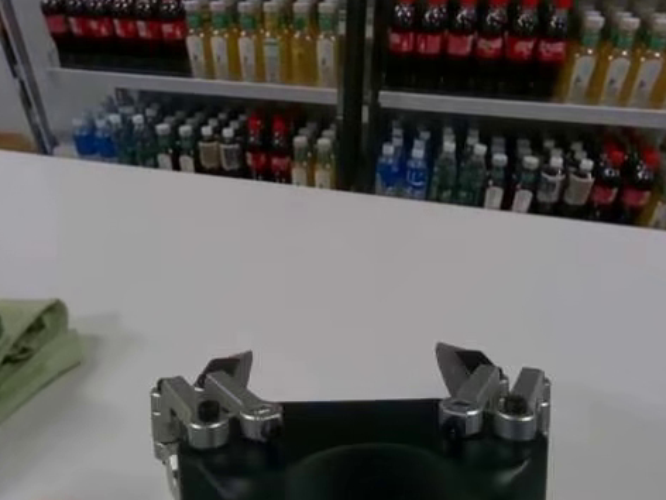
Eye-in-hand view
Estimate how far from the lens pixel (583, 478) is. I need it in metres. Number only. 0.289
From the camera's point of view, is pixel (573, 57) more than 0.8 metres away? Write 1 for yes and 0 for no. 1
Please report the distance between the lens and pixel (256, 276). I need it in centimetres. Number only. 44.9
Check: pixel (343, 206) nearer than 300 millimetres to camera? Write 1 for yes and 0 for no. 0
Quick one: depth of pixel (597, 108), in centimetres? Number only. 111.2
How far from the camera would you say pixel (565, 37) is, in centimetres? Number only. 109.2
